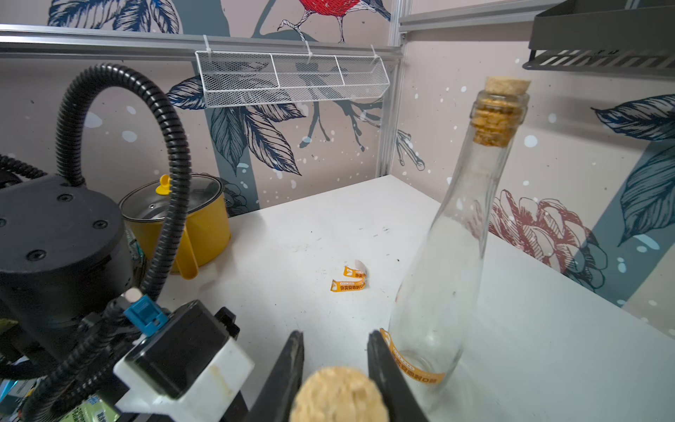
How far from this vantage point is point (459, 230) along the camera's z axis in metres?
0.178

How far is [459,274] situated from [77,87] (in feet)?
0.881

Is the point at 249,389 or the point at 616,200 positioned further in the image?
the point at 616,200

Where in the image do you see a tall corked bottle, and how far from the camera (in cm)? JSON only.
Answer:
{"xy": [449, 255], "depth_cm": 18.5}

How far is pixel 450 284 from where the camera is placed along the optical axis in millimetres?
189

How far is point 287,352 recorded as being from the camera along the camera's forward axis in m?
0.080

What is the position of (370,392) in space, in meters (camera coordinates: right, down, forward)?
(0.010, 0.050, 0.068)

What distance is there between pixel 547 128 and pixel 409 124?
1.171ft

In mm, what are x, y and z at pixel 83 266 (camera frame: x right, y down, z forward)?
(-135, 29, 126)

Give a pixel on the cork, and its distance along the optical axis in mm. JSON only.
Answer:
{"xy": [340, 395], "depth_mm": 66}

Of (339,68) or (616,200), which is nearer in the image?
(616,200)

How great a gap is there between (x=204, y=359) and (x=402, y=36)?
809 mm

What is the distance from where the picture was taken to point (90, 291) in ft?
0.452

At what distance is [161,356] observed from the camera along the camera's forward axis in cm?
10.0

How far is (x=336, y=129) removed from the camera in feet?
2.408

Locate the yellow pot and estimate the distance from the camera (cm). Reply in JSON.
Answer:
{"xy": [204, 233], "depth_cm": 43.8}

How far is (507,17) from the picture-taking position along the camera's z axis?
1.452 feet

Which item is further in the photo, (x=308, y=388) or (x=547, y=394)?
(x=547, y=394)

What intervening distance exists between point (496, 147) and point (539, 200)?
488 mm

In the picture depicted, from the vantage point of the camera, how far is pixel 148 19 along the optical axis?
1.447 ft
